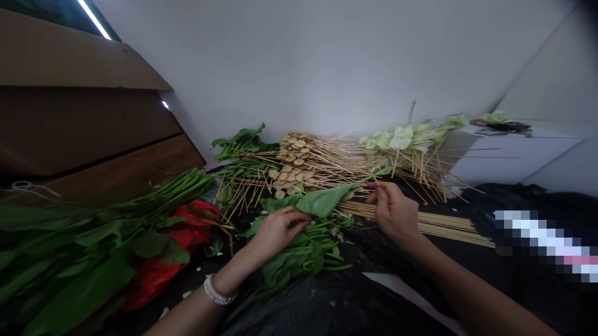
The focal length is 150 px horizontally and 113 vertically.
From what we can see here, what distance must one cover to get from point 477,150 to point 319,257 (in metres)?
0.493

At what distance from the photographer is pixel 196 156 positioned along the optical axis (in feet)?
2.059

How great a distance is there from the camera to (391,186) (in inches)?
9.24

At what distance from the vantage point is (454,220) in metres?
0.351

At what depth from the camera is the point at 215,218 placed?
0.354m

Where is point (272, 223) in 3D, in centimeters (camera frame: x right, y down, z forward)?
(-5.6, 12.6, 25.9)

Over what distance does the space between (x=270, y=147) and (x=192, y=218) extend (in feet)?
1.270

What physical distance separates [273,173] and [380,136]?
380 millimetres

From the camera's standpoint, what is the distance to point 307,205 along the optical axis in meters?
0.258

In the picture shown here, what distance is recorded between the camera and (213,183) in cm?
47.2

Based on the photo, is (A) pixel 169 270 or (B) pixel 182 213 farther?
(B) pixel 182 213

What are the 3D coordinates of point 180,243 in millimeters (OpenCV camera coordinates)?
(-251, 198, 296)

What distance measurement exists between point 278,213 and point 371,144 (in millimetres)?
410

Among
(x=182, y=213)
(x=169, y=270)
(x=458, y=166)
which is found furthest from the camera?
(x=458, y=166)

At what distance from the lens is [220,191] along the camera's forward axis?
0.434m

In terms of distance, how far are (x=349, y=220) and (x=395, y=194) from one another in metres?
0.178

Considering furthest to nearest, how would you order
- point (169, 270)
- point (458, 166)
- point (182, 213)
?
1. point (458, 166)
2. point (182, 213)
3. point (169, 270)

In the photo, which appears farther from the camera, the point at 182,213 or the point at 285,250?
the point at 182,213

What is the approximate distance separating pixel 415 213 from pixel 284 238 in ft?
0.701

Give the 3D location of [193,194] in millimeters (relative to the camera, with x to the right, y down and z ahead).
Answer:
(-329, 97, 433)

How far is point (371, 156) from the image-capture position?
1.913 feet

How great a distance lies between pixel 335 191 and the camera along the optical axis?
244 mm
